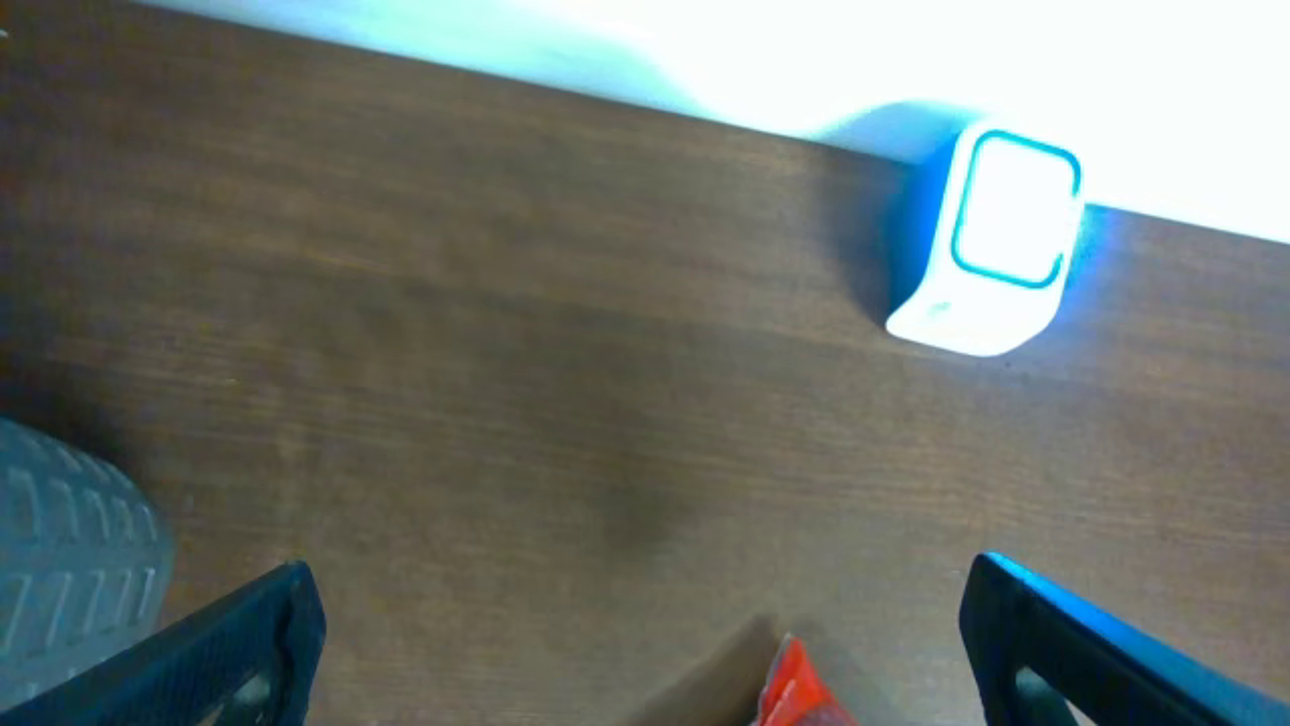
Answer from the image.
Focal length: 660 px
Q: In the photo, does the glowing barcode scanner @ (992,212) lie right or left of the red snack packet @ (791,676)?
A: Right.
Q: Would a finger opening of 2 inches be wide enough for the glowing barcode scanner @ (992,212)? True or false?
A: False.
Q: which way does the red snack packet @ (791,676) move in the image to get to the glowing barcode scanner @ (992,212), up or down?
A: Up.
